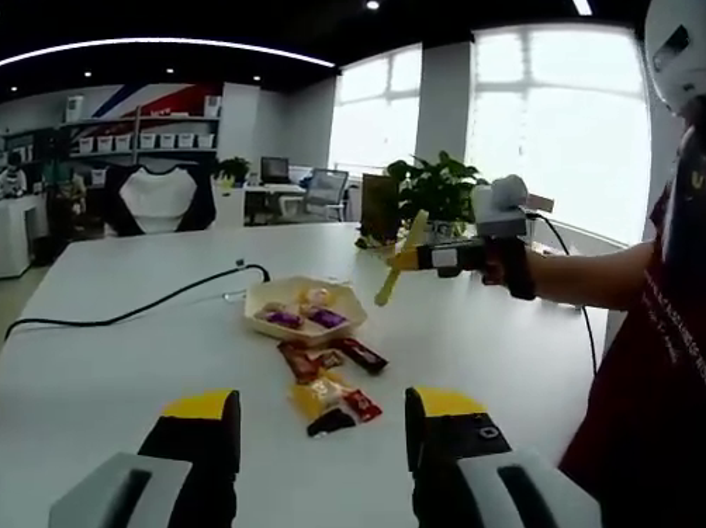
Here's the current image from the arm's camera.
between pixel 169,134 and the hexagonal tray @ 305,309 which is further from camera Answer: Pixel 169,134.
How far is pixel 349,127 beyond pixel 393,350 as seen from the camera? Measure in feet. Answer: 10.9 feet.
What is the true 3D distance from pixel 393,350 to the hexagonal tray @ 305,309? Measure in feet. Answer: 0.5 feet.
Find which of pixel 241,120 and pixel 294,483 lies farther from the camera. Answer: Pixel 241,120.
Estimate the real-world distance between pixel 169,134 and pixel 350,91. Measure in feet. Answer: 9.5 feet.
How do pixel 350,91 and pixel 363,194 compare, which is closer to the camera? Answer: Pixel 363,194.
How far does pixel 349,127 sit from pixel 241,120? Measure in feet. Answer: 6.6 feet.
